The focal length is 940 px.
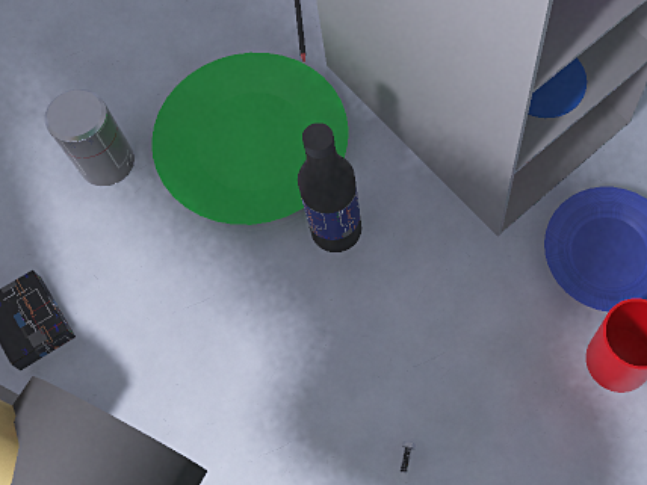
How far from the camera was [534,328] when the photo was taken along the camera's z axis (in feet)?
3.449

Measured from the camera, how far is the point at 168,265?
44.11 inches

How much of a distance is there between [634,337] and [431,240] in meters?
0.258

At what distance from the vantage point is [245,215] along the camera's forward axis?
1119mm

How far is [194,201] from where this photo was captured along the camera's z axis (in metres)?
1.130

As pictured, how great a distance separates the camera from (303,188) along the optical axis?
980 mm

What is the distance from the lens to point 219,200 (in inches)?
44.61

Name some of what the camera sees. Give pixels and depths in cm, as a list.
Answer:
- bottle [328,192]: 96.7 cm
- can [89,136]: 105.6 cm
- mug [634,343]: 103.0 cm

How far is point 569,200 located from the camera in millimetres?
1086

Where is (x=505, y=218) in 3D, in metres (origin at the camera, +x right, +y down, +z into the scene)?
(0.215, -0.028, 1.098)

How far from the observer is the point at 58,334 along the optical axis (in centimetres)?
107.1

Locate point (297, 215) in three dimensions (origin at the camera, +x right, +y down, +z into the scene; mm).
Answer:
(-31, -32, 1129)
